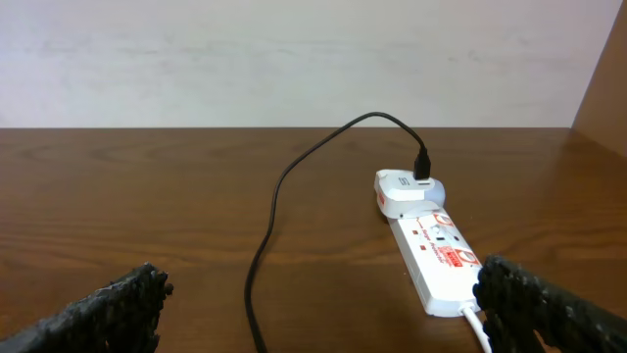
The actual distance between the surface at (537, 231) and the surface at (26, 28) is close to 31.3 inches.
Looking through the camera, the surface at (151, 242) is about 13.4 inches away.
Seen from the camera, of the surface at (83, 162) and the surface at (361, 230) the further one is the surface at (83, 162).
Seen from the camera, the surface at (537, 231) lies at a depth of 14.3 inches.
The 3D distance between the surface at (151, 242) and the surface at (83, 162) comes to 9.9 inches.
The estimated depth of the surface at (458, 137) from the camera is 22.8 inches.
